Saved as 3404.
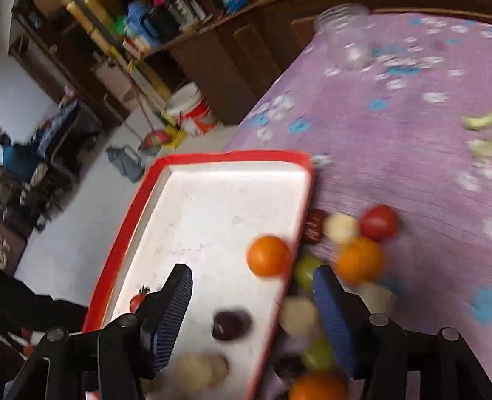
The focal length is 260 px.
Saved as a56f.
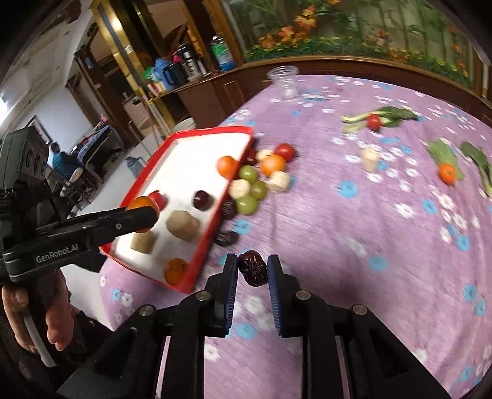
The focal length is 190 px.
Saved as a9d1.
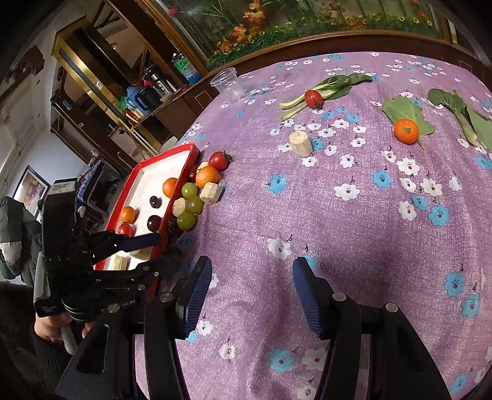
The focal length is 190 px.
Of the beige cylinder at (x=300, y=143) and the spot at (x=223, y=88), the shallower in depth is the beige cylinder at (x=300, y=143).
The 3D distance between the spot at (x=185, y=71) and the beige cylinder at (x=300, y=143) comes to 1.425 meters.
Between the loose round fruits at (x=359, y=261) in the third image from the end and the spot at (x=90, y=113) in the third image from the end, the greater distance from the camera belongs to the spot at (x=90, y=113) in the third image from the end.
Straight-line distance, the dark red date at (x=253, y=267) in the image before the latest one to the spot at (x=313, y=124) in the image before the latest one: 0.321 meters.
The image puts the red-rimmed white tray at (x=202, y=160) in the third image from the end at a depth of 0.303 meters.
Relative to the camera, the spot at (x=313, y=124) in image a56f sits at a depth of 0.332 meters.
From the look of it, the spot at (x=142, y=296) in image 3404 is 0.225 meters from the camera.
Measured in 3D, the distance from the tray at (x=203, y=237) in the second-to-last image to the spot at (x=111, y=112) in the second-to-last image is 3.732 meters.
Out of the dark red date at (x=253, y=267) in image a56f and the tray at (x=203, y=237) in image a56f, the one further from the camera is the tray.
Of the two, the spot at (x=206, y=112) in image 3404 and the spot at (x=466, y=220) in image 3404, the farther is the spot at (x=206, y=112) in image 3404.
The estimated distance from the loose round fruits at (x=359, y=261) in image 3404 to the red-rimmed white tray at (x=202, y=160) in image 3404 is 0.208 meters.
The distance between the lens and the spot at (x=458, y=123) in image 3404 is 0.202 meters.
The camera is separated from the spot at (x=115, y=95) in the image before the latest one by 2.320 meters.
